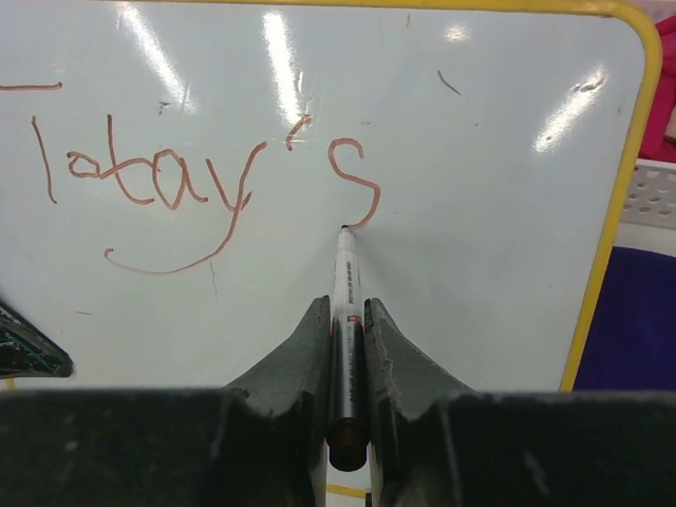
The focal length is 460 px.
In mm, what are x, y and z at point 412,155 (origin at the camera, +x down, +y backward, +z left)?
(-44, -204, -34)

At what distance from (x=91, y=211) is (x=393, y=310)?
17.3cm

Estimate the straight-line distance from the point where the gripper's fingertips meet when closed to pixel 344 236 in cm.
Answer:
6.6

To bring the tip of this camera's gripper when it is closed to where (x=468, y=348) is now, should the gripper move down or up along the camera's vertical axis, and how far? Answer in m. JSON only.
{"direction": "down", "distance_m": 0.031}

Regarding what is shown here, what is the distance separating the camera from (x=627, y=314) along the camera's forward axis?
333 mm

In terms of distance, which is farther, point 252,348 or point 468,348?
point 252,348

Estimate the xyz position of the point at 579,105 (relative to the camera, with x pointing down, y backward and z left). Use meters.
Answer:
(-0.061, -0.182, -0.099)

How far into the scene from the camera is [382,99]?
19.8 centimetres

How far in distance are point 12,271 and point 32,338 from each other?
42mm

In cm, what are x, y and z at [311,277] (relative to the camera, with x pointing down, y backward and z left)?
(1.2, -23.7, 1.4)

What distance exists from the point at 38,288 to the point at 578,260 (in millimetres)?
302

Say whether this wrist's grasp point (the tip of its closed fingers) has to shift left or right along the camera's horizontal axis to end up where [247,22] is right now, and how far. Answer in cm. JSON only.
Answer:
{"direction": "left", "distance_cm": 4.3}

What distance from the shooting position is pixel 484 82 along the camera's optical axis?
0.187 m

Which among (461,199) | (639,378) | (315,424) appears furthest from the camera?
(639,378)

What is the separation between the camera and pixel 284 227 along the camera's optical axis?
23.1 centimetres

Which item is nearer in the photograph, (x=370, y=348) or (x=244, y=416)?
(x=244, y=416)

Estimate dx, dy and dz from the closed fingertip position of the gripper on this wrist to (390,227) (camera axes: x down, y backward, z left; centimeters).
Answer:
(-3.0, -6.9, -2.2)

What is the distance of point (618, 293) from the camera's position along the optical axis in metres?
0.341

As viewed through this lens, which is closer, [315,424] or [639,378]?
[315,424]

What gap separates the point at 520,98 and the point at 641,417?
17.9cm

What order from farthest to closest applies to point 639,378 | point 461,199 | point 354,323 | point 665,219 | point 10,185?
1. point 665,219
2. point 639,378
3. point 10,185
4. point 461,199
5. point 354,323

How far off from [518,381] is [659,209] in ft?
0.778

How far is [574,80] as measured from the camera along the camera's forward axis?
17.9 centimetres

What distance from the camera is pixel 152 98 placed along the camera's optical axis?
0.724ft

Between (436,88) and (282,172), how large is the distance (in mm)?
80

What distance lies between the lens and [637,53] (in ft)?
0.567

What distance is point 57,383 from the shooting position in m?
0.306
